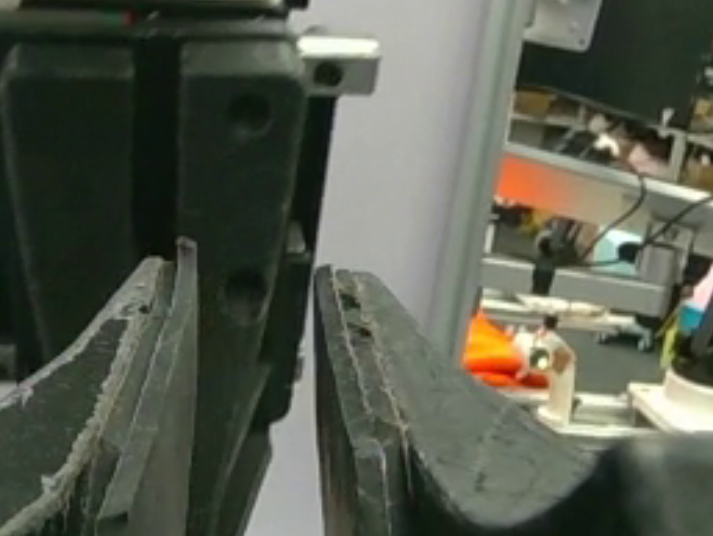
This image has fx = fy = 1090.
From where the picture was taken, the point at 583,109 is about 100.9 cm away.
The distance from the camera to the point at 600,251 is 111.7 cm.
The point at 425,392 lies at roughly 9.7 cm from the camera.
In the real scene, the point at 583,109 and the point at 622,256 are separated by 15.8 cm, point to point.
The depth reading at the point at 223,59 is 18.3 cm.
